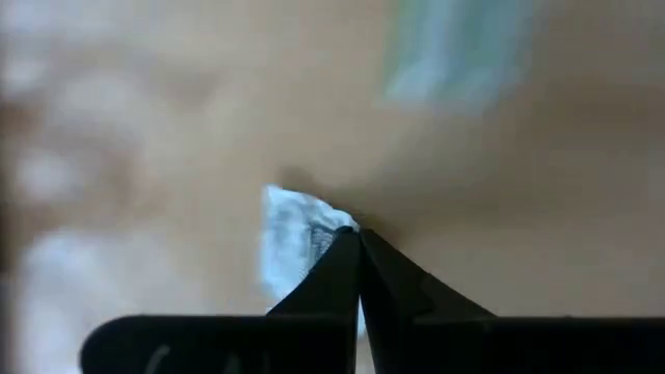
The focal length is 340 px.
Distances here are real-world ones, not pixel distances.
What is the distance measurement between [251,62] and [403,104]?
0.069m

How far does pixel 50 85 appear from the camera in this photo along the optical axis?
256 mm

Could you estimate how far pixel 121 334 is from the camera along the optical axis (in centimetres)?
3.3

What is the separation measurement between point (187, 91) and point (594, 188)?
163 mm

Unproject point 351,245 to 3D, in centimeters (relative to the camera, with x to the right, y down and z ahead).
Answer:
(0.5, 1.5, 9.0)

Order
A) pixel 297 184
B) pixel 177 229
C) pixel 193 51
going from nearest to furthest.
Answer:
pixel 297 184 < pixel 193 51 < pixel 177 229

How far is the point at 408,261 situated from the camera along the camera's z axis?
8.0cm

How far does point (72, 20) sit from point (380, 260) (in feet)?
0.885

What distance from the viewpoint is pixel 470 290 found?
0.315 feet

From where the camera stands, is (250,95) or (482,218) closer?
(482,218)

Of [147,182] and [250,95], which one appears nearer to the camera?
[250,95]

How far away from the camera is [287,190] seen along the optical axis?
131 millimetres

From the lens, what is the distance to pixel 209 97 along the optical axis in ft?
0.500

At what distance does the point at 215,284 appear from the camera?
0.164 m

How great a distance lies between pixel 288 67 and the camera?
12.5cm

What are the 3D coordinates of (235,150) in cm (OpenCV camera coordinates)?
(-4.3, -1.7, 14.7)

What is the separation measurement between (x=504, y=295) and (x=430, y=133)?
4.9cm

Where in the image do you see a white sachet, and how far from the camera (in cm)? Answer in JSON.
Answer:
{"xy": [296, 234], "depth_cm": 13.0}
